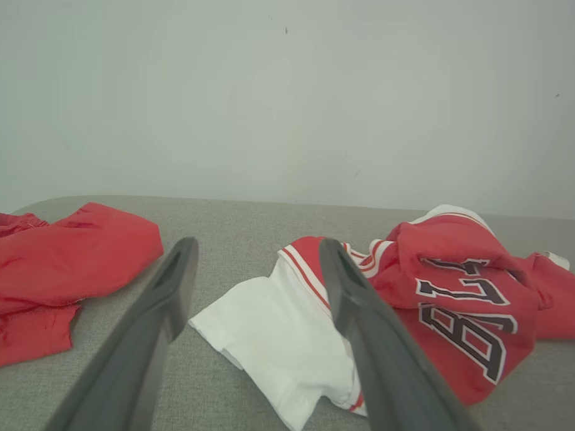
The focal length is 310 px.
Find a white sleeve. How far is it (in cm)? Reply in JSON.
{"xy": [264, 327], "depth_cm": 22.8}
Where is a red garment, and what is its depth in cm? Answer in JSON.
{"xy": [25, 279], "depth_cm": 24.3}
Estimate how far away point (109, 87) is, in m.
0.54
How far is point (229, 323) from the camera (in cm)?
23.2
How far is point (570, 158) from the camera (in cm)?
64.9
